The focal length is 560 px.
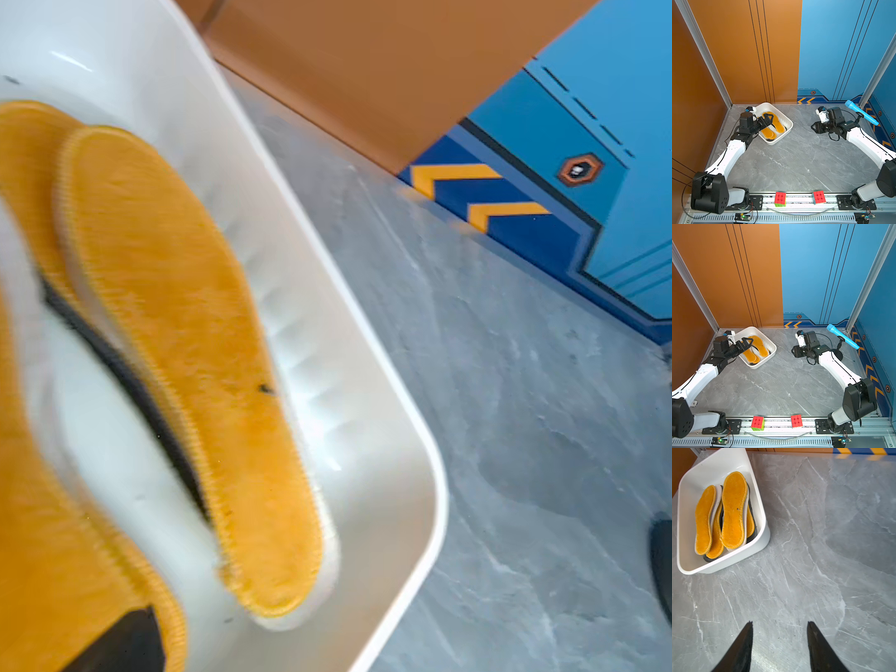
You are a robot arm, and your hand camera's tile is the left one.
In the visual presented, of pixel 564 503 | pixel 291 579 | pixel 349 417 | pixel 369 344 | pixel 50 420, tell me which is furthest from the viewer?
pixel 564 503

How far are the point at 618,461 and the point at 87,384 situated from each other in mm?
536

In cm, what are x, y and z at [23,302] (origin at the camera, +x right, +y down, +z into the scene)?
(-12.6, -1.3, 25.6)

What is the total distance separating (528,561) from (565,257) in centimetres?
35.4

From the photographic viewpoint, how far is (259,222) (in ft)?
1.113

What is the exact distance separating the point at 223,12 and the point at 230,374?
27.2cm

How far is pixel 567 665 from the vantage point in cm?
42.9

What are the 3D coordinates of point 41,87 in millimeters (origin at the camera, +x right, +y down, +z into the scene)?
(-158, -129, 338)

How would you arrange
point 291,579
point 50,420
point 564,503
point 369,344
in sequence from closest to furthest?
point 50,420
point 291,579
point 369,344
point 564,503

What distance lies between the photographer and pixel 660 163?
0.501 m

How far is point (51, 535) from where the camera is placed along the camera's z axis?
0.222 m

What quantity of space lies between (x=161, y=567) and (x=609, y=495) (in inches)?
17.90

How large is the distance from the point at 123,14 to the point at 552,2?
0.282 meters

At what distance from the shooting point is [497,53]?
41.8 cm

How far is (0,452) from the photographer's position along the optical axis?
0.224 meters

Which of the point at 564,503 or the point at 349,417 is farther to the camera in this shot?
the point at 564,503

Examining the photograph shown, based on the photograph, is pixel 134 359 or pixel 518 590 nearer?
pixel 134 359

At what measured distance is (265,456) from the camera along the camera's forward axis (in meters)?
0.283

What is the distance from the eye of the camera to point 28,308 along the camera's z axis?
10.15 inches

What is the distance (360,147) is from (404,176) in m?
0.056

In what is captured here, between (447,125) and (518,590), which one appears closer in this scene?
(518,590)

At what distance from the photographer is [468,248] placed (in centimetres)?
54.8

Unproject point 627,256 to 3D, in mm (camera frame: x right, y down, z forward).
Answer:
(358, -91, 630)
